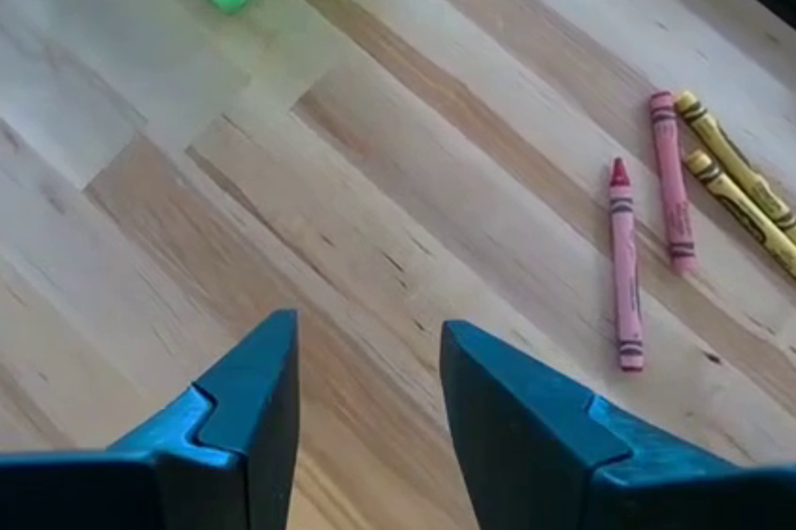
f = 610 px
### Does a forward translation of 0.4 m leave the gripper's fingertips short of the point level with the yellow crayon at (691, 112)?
No.

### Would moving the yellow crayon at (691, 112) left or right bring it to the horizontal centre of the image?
Left.

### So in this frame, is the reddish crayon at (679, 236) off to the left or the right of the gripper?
Right.

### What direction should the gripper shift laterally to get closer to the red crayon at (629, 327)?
Right.

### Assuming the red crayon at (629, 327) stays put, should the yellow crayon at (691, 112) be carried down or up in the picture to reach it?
Down.

